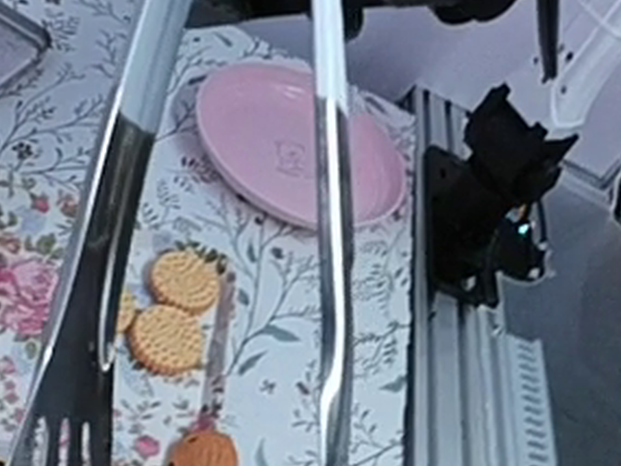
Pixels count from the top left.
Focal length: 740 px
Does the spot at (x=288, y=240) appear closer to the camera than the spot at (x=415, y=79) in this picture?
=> yes
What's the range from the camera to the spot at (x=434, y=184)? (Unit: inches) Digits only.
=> 27.9
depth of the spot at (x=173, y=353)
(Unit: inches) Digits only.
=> 17.5
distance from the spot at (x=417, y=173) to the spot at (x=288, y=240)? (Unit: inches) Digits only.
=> 8.0
